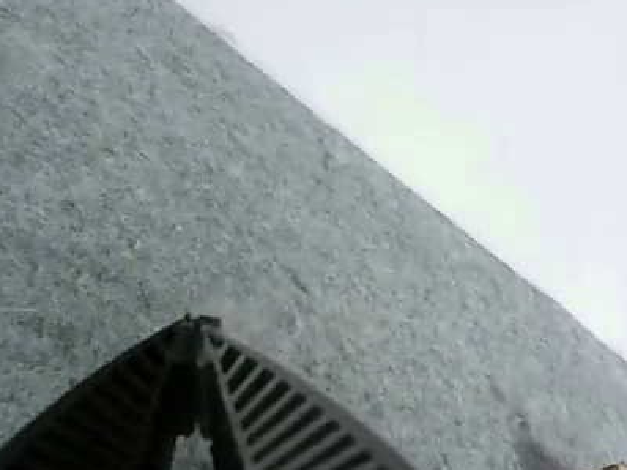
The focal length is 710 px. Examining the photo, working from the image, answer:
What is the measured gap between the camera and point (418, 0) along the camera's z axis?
44.6 cm

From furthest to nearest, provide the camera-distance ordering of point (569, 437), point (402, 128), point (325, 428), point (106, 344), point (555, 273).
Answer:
point (555, 273) > point (402, 128) > point (569, 437) > point (106, 344) > point (325, 428)

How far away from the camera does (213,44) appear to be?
0.408 m

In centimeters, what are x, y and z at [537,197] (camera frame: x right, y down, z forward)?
(16.1, -2.7, 53.6)

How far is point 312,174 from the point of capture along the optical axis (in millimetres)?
399

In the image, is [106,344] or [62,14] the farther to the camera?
[62,14]

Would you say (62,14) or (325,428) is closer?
(325,428)

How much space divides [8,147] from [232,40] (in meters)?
0.204

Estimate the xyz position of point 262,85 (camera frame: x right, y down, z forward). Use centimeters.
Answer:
(-3.0, -8.8, 41.9)

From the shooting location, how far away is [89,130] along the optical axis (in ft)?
0.953

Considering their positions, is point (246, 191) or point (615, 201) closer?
point (246, 191)

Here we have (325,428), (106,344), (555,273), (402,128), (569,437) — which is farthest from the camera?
(555,273)

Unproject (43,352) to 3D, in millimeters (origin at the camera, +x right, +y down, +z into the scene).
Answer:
(-84, 37, 214)

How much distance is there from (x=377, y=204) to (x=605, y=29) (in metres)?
0.176

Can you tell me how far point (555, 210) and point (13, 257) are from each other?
41.9 centimetres

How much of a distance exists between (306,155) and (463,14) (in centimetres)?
13.8

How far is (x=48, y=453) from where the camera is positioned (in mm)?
93

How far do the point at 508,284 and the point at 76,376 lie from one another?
351 mm

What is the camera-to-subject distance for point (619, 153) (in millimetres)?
513

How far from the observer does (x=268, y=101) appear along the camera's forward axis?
414mm

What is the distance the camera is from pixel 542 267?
57.1 centimetres

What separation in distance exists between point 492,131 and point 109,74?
28.0cm

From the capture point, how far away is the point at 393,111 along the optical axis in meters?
0.493
